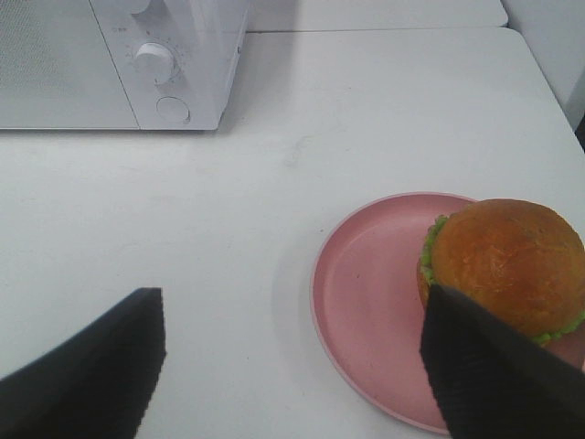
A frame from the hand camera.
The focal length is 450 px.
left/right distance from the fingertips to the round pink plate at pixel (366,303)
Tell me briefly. Around 6.8 centimeters to the right.
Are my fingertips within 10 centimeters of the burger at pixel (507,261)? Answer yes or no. No
